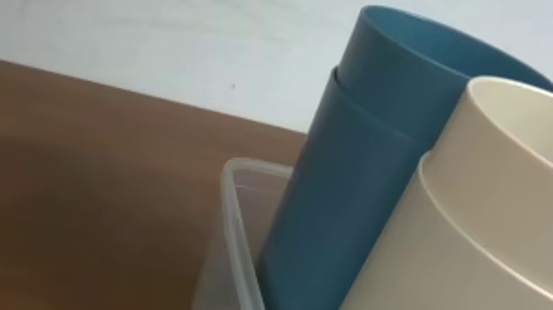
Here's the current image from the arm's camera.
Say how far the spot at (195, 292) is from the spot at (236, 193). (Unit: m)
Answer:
0.094
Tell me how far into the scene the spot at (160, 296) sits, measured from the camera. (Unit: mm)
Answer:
361
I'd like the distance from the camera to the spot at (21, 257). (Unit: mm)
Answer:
343
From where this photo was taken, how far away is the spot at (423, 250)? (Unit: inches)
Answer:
7.7
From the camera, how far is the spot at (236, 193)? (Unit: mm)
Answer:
303
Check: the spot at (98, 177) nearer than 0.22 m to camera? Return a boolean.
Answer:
false
